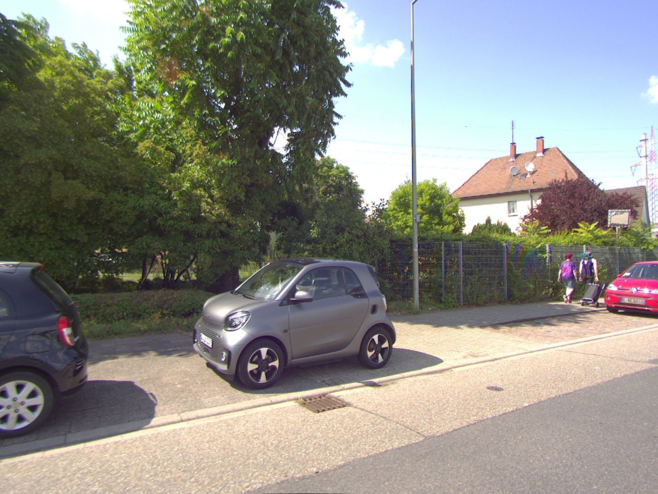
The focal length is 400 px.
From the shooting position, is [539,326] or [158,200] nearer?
[158,200]

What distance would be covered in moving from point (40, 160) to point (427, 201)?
27945 mm

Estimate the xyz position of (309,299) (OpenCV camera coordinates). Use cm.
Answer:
(-27, 67, 530)

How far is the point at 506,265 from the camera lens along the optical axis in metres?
14.4

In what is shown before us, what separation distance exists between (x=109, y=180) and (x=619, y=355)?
35.5 ft

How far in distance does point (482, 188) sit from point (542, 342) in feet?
107

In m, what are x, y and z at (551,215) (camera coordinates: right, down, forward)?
(15.35, -2.06, 28.81)

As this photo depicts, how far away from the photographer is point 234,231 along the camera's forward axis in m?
9.51

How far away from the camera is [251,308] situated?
503cm

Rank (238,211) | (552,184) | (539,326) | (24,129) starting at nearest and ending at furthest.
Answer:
(24,129) → (539,326) → (238,211) → (552,184)

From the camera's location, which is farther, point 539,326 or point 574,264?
point 574,264

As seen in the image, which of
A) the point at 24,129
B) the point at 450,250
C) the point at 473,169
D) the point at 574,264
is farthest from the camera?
the point at 473,169

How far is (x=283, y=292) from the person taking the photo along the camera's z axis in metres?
5.24

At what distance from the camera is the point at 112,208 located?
883cm

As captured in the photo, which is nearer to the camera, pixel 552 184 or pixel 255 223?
pixel 255 223

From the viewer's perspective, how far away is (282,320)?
5096 mm

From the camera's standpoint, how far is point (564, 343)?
25.7ft

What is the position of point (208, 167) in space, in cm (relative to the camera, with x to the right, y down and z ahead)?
(-279, -176, 921)

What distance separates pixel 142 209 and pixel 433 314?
24.7 ft

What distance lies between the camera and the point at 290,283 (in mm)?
5234

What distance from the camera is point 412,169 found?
11.3m

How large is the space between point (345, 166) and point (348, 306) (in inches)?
1829

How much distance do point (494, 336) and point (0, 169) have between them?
34.9 ft
